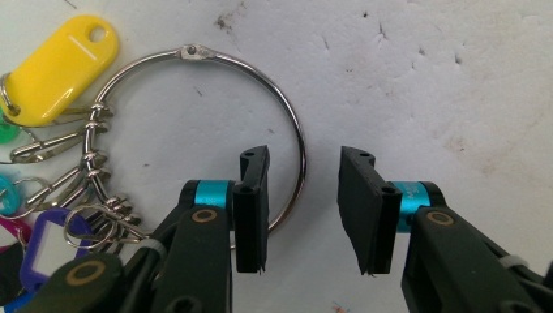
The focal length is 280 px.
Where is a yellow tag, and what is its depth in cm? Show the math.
Position in the image: (63, 69)
Edge pixels: (9, 119), (108, 22)
Span in the image = sqrt((108 - 9)^2 + (119 - 22)^2) = 139 px
True span ≈ 4.9 cm
Distance from the camera = focal length * true span / span in the image = 280 * 4.9 / 139 = 9.9 cm
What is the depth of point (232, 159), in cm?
11.8
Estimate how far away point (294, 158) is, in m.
0.12
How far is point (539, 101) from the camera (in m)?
0.11
